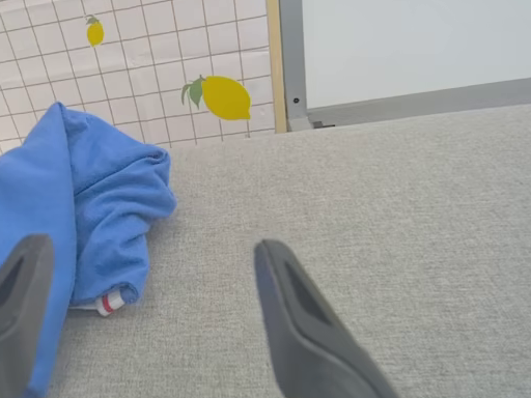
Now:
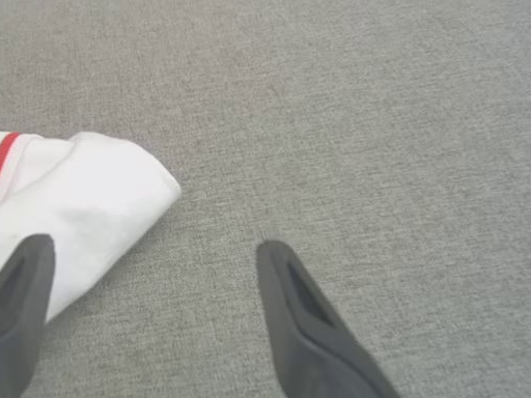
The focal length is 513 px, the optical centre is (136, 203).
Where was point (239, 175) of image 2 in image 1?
[477, 267]
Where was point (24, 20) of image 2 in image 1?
[259, 151]
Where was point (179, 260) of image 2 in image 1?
[436, 321]
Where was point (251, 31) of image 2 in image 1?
[466, 170]
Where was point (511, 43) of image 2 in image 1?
out of view
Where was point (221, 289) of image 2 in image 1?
[477, 345]
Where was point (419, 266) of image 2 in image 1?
out of view
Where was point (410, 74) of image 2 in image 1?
out of view
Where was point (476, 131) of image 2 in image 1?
out of view
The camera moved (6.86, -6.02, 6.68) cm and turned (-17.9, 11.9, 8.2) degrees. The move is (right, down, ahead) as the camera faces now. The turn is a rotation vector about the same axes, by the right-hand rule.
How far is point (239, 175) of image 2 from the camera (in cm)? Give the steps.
Same point in image 1: (477, 267)
Lens distortion: small
Corrected for the turn = (477, 267) rotated by (17.9, -11.9, -8.2) degrees = (340, 68)
Disparity in y = 68 − 175 = -107 px
Pixels from centre = 68 − 203 = -135 px
Depth = (focal length × move down − pixels from centre × move ahead) ÷ disparity = (513 × (-6.02) − (-135) × 6.68) ÷ (-107) = (-3088.26 − (-901.8)) ÷ (-107) = -2186.46 ÷ (-107) = 20.4 cm
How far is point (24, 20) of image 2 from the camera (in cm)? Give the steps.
Same point in image 1: (259, 151)
Lens distortion: small
Corrected for the turn = (259, 151) rotated by (17.9, -11.9, -8.2) degrees = (134, -29)
Disparity in x = 134 − 24 = 110 px
Pixels from centre = 134 − 136 = -2 px
Depth = (focal length × move right − pixels from centre × move ahead) ÷ disparity = (513 × 6.86 − (-2) × 6.68) ÷ 110 = (3519.18 − (-13.36)) ÷ 110 = 3532.54 ÷ 110 = 32.1 cm
